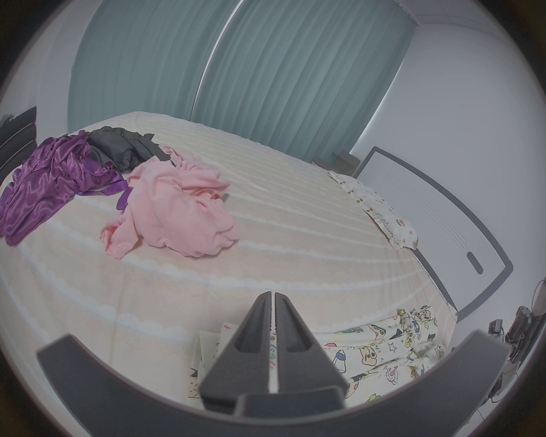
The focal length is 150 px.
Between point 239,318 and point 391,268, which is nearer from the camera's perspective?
point 239,318

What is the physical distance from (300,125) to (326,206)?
1094mm

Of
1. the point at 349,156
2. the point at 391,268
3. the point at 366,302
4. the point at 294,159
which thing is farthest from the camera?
the point at 349,156

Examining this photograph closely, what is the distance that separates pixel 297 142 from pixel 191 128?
3.312ft

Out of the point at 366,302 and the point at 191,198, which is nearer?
the point at 191,198

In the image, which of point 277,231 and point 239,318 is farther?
point 277,231

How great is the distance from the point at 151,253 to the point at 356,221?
2.280 feet

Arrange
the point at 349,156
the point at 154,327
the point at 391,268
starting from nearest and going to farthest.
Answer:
the point at 154,327
the point at 391,268
the point at 349,156

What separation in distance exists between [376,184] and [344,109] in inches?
32.50

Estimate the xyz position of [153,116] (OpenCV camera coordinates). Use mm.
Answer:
(-775, -674, 680)

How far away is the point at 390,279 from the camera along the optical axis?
1.187ft

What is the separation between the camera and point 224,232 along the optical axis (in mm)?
211

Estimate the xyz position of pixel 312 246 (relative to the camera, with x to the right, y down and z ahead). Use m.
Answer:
(0.094, 0.065, 0.333)

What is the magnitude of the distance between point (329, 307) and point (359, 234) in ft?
1.249

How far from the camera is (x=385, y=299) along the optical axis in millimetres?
287

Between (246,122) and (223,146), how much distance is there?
734mm

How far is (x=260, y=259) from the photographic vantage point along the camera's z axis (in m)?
0.247

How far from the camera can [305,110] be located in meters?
1.161

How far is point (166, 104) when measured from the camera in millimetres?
883

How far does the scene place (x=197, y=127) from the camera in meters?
0.772

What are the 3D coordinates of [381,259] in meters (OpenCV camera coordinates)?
(0.383, 0.143, 0.433)

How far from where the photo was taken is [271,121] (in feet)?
3.914

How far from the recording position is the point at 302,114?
1.188 meters
